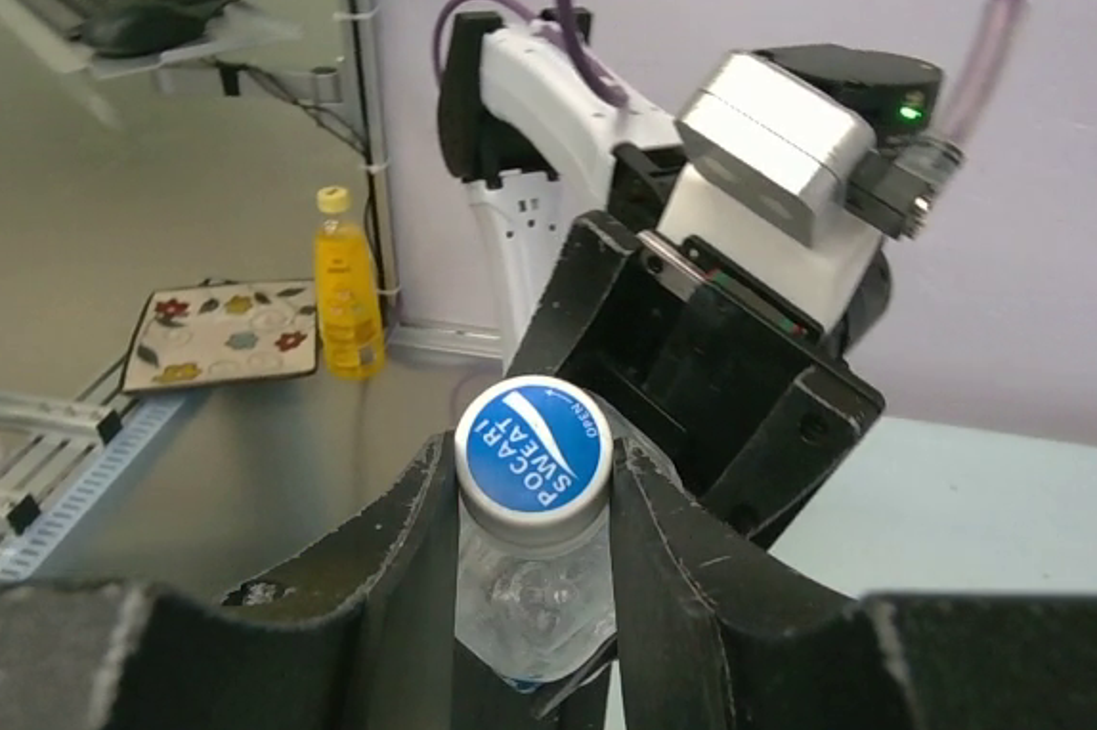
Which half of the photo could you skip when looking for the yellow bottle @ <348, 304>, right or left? right
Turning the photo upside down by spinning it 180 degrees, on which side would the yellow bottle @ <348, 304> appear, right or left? right
